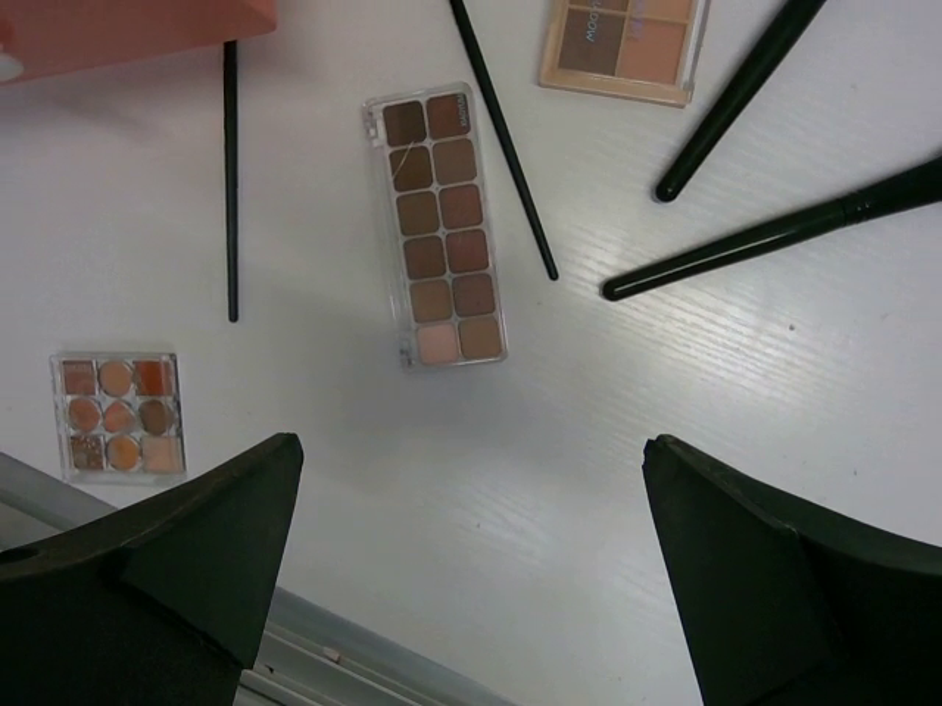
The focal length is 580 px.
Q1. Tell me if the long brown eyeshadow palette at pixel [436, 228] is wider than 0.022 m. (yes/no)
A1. Yes.

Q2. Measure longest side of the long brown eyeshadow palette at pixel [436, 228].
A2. 0.130 m.

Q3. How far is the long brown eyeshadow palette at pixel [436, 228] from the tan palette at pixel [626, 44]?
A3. 0.118 m.

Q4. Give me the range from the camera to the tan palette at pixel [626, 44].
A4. 0.255 m.

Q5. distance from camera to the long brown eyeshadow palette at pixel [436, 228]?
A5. 0.276 m.

